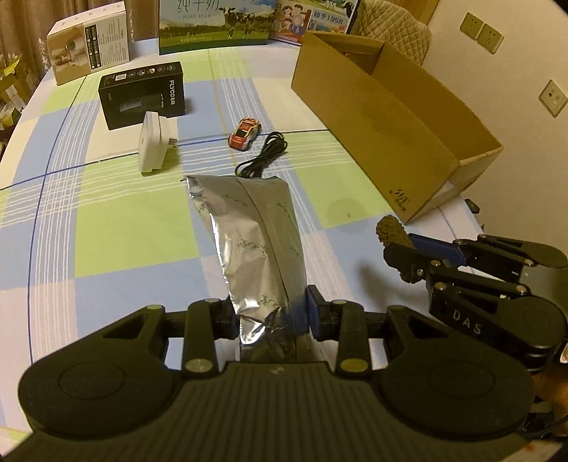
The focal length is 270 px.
What is the direct line distance between the silver foil pouch near (249, 242) and the surface at (134, 127)? Around 34.1cm, point to point.
how far is it the white charger near (153, 148) to the bench near (107, 242) Roughly 12.2cm.
Measure how much further back the bench near (107, 242) is relative to the silver foil pouch near (249, 242). Approximately 12.5cm.
depth of the surface at (416, 197) Depth: 31.0cm.
What's the length of the vector from the black box near (142, 94) to the toy car near (245, 133)? Close to 16.6cm.
If I drew a straight line from the surface at (136, 386) to the surface at (324, 332), how long would it be? It comes to 7.3cm.
